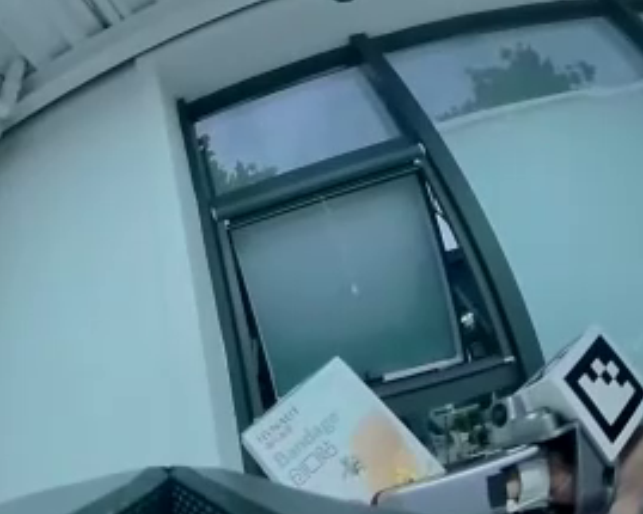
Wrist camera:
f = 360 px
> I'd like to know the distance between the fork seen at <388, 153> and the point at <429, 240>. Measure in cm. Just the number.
Not visible
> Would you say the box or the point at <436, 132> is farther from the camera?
point at <436, 132>
